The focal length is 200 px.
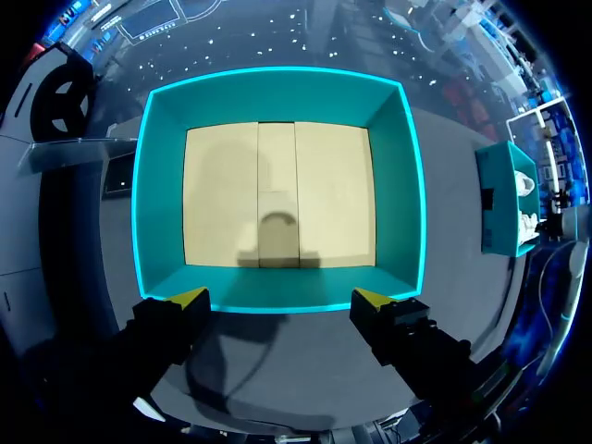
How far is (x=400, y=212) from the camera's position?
0.842ft

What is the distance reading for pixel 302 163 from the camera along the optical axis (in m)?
0.331

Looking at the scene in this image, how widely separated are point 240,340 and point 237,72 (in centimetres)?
46.2

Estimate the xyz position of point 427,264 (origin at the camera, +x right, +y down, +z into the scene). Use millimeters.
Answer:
(308, 95, 349)

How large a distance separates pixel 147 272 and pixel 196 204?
0.156 metres

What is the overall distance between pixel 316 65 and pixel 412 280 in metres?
0.460

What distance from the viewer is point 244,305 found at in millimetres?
200

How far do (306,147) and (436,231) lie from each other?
336 millimetres

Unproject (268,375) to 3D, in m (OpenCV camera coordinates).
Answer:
(-0.046, 0.347, 0.341)

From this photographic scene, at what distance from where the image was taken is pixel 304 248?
1.095ft

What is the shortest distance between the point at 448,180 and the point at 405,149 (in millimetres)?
253

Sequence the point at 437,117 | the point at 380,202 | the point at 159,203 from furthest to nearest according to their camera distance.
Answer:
the point at 437,117, the point at 380,202, the point at 159,203

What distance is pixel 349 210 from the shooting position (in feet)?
1.101

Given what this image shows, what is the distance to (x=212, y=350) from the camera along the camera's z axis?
33.8cm

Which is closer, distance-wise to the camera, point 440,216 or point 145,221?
point 145,221

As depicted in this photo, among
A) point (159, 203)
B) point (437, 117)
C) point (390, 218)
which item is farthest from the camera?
point (437, 117)

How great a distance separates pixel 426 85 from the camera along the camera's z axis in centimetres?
34.3

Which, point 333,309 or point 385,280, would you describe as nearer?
point 333,309

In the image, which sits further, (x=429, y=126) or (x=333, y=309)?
(x=429, y=126)

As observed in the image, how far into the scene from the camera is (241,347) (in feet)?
1.108

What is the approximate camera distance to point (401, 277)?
247 mm

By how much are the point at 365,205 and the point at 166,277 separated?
0.361 m

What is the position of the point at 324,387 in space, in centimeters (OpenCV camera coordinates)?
(8.6, 40.6, 34.6)
